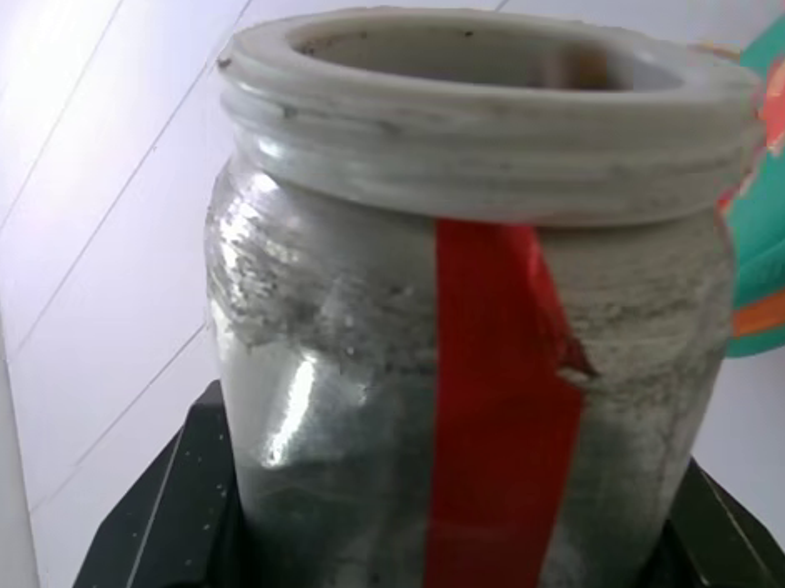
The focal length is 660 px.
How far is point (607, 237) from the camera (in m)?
0.055
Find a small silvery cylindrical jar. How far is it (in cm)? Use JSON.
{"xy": [387, 124], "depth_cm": 5.0}
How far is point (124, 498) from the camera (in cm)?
6.5
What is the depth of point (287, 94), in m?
0.053
